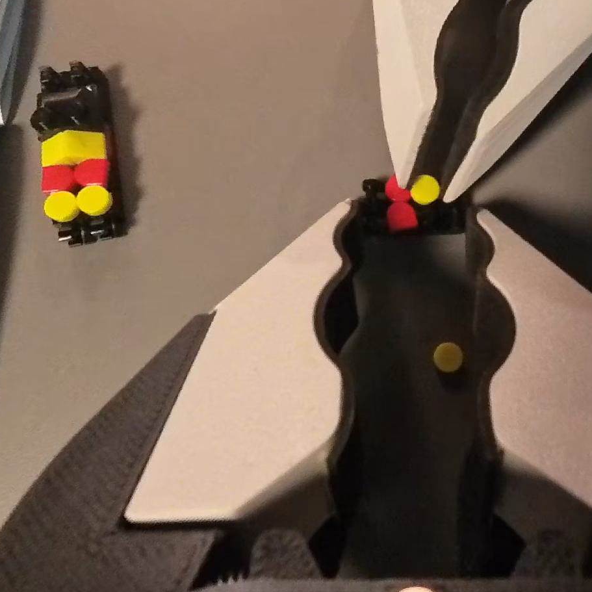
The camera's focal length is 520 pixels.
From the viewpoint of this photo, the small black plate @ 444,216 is 14 cm away.
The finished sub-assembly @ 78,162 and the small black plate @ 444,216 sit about 10 cm from each other.
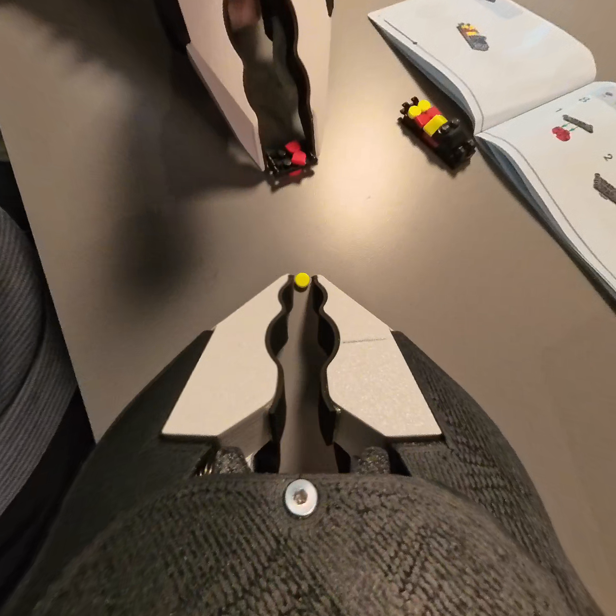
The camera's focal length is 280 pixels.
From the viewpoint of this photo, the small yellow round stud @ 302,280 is 15 cm away.
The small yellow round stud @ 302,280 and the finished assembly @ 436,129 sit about 13 cm from each other.
